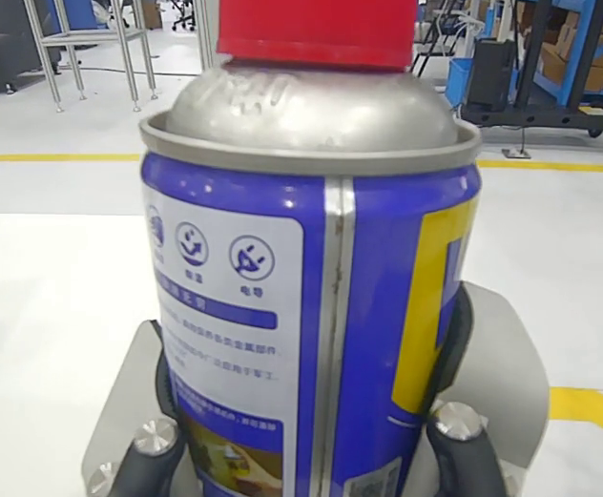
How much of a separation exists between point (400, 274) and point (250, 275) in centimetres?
2.4

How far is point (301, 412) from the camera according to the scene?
0.081m

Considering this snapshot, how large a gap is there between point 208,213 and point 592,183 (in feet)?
7.637

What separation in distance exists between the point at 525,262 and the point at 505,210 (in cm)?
37.8

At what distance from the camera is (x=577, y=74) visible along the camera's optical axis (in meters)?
2.368

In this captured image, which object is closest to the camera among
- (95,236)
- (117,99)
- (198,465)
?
(198,465)

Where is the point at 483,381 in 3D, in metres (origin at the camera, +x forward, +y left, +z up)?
(0.084, -0.035, -0.025)

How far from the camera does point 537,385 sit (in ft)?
0.274

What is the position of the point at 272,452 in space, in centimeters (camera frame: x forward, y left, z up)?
(8.4, 0.6, -4.0)

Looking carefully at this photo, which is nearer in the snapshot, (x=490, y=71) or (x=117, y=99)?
(x=490, y=71)

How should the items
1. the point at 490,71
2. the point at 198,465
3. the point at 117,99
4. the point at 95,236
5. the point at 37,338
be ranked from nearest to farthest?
the point at 198,465 → the point at 37,338 → the point at 95,236 → the point at 490,71 → the point at 117,99

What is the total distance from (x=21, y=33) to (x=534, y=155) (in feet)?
12.112

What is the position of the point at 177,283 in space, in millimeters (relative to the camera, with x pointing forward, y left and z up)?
(81, 22, -6)

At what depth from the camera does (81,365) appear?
26.4 centimetres

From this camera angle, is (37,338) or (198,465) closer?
(198,465)

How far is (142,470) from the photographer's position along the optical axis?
77 mm

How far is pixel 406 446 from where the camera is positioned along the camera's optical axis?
92 mm

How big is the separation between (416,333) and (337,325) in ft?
0.056

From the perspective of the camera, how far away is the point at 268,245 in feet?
0.233

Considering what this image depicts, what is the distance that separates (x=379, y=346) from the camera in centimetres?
7.9

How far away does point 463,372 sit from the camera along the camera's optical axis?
0.085 m

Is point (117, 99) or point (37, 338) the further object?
point (117, 99)
